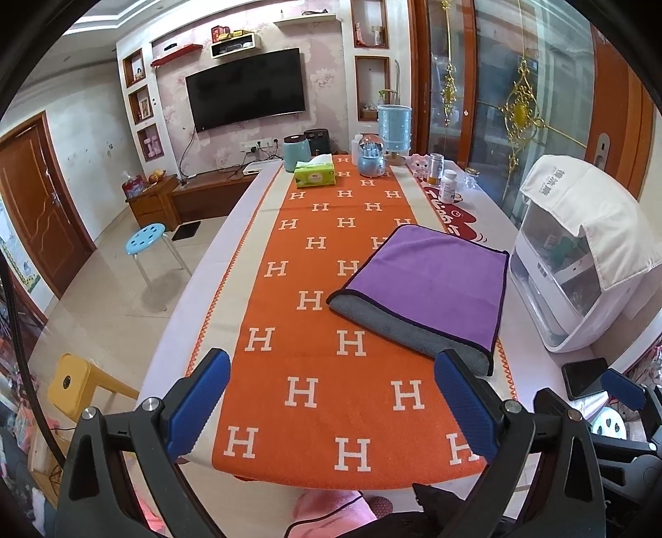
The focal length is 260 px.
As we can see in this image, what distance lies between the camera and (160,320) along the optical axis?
1461 mm

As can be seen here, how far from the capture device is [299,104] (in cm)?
186.0

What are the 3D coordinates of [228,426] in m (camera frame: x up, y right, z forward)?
(-0.208, -0.145, 0.299)

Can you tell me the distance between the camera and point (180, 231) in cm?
220.6

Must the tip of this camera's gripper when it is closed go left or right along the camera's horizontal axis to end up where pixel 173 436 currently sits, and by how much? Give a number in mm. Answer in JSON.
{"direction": "left", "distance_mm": 49}

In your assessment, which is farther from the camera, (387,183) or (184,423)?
(387,183)

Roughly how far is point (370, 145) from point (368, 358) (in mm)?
734

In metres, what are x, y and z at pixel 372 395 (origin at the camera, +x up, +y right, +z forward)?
(-0.162, 0.059, 0.328)

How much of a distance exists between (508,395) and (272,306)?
436 mm

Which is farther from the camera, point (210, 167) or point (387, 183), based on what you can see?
point (210, 167)

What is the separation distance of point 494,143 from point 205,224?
2.407 m

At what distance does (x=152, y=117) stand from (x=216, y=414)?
288.4cm

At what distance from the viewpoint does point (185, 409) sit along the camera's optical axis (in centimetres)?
6.8

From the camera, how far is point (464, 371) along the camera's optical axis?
87 millimetres

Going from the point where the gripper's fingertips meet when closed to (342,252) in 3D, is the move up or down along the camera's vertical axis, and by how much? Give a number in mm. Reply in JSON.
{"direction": "up", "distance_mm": 95}

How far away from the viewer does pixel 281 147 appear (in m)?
2.183

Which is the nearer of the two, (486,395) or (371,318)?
(486,395)

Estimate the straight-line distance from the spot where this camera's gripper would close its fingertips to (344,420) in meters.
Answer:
0.233

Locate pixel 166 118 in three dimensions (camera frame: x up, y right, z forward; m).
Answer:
(1.684, -1.697, 1.834)

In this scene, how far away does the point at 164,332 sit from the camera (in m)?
0.423

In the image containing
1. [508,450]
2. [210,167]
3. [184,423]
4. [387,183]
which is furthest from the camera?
[210,167]

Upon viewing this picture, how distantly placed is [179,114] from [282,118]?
111.3 cm

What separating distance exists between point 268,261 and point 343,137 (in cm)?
205.1

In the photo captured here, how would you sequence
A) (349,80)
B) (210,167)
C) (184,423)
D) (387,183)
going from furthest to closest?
1. (210,167)
2. (349,80)
3. (387,183)
4. (184,423)

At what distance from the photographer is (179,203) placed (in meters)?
2.179

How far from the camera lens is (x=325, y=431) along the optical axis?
295 mm

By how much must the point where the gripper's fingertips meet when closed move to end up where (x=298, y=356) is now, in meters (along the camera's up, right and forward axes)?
(-0.083, -0.049, 0.252)
